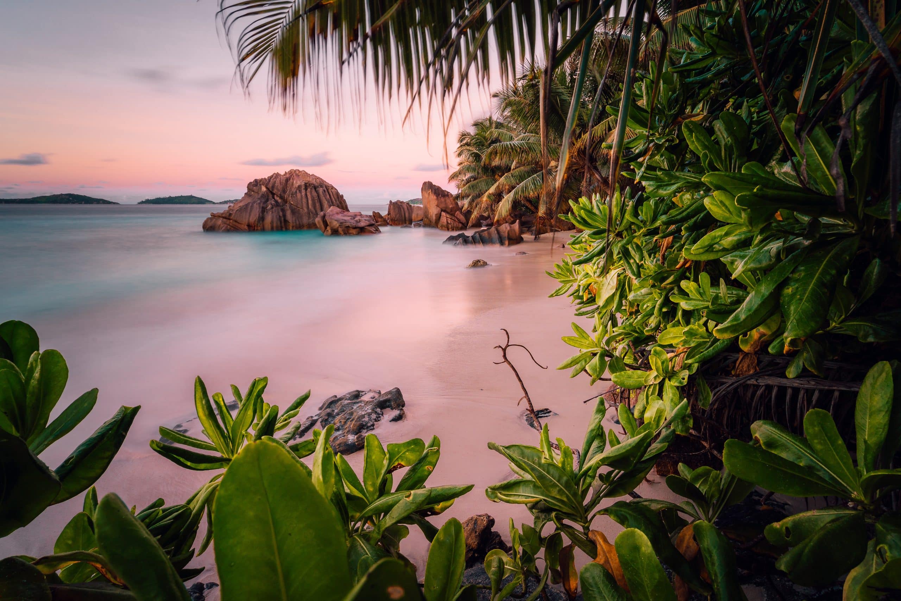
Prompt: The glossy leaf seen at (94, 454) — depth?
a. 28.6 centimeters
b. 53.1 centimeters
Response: b

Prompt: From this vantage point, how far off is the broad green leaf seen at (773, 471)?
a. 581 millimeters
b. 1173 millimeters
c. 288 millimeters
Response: a

